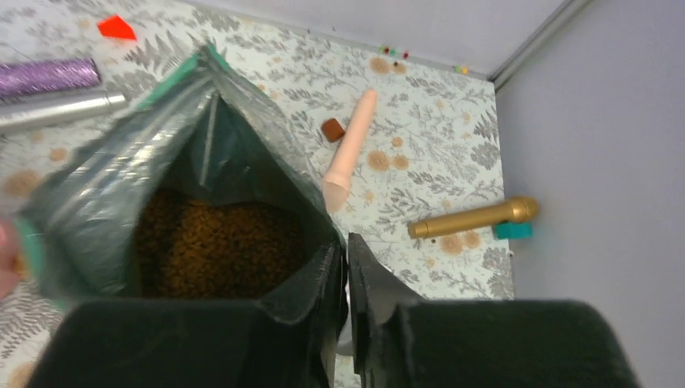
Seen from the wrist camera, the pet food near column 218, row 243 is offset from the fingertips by 3 in to the left.
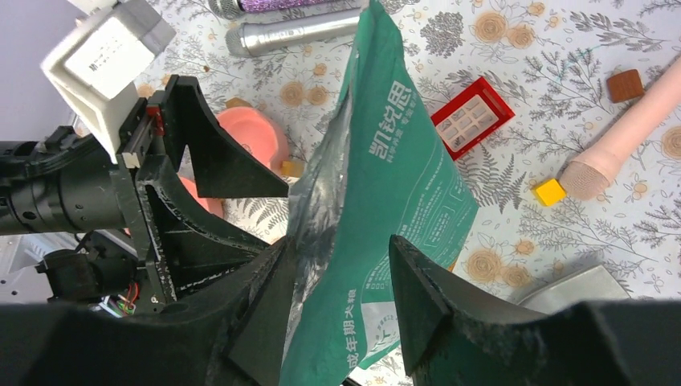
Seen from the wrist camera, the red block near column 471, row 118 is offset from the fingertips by 7 in to the right.
